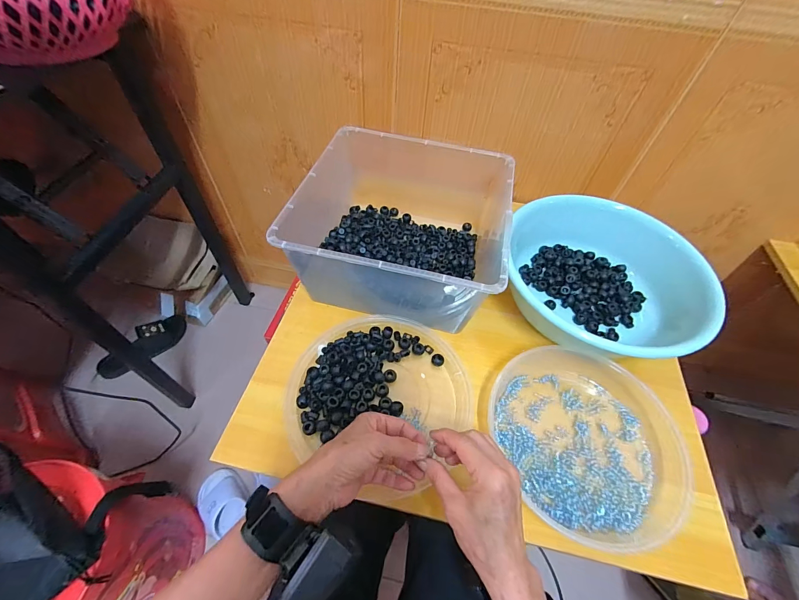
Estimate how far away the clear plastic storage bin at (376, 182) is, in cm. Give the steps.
Opposite edges: (266, 232), (507, 277)
Physical size ≈ 39.5 cm
Size in the image = √((507 - 266)² + (277 - 232)²) = 245 px
Focal length ≈ 340 px
Depth = focal length × physical size / size in the image = 340 × 39.5 / 245 = 54.8 cm
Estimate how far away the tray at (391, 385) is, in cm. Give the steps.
Opposite edges: (284, 411), (467, 376)
Physical size ≈ 24.6 cm
Size in the image = √((467 - 284)² + (411 - 376)²) = 186 px
Depth = focal length × physical size / size in the image = 340 × 24.6 / 186 = 45.0 cm
